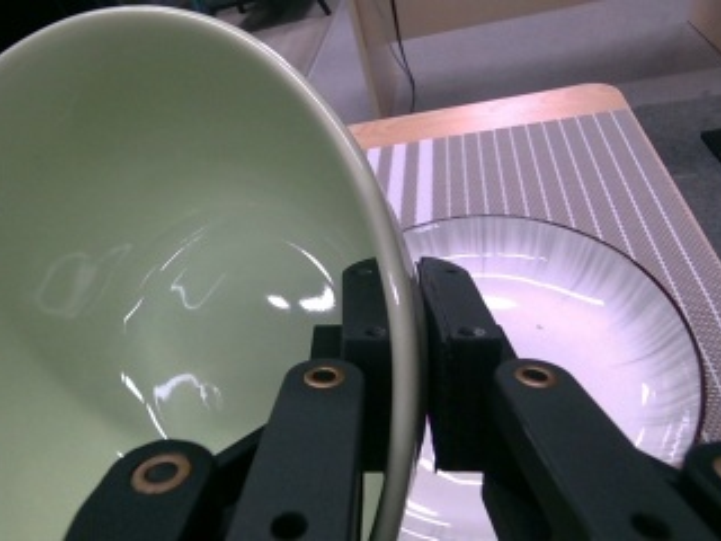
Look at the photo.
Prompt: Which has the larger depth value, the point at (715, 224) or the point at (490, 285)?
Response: Looks like the point at (715, 224).

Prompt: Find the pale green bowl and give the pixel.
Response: (111, 294)

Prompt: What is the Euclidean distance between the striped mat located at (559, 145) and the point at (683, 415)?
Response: I'd say 9.3 inches.

